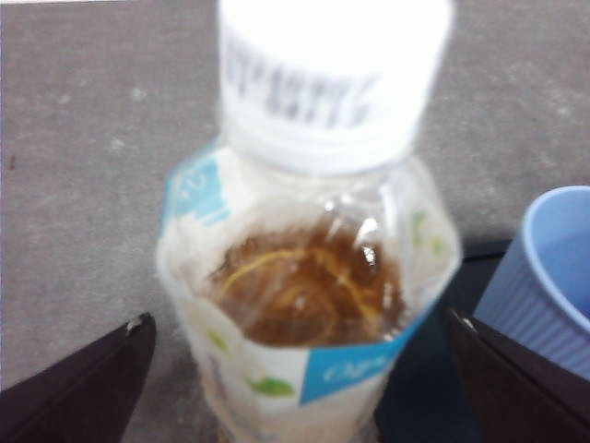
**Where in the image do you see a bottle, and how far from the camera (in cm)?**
(x=309, y=278), 14.3cm

